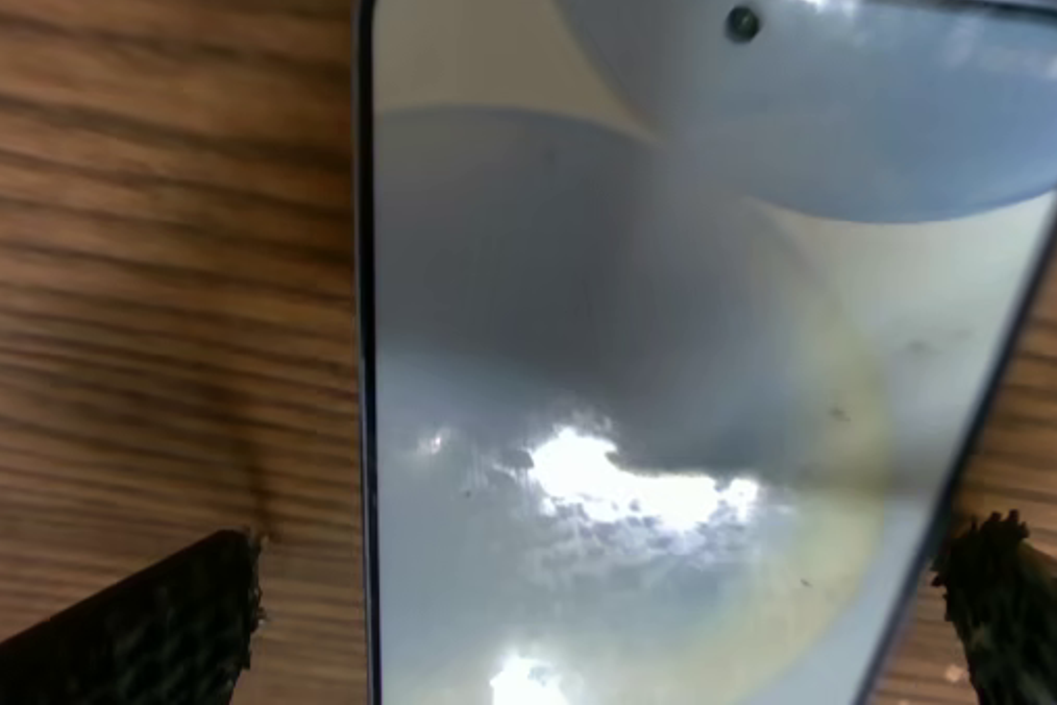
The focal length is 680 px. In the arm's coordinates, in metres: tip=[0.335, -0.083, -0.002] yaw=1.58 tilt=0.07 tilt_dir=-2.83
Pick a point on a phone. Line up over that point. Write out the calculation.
Phone: at (720, 165)
Going straight down, the gripper lands at: (579, 553)
Error right in the image ≈ 0.016 m
Error up in the image ≈ 0.056 m
Image right, in the arm's axes = (cos(yaw), sin(yaw)) = (cos(1.58), sin(1.58)) = (-0.009, 1.000)
Image up, in the arm's axes = (-sin(yaw), cos(yaw)) = (-1.000, -0.009)
Move = error right × image right + error up × image up = 0.016 × (-0.009, 1.000) + 0.056 × (-1.000, -0.009) = (-0.056, 0.015) m
Goal = tip + move = (0.335, -0.083) + (-0.056, 0.015) = (0.279, -0.068) m
Distance to move = √((-0.056)² + 0.015²) = 0.058 m
Lined up before moving (within 0.02 m)? 0.058 ≥ 0.02, so no
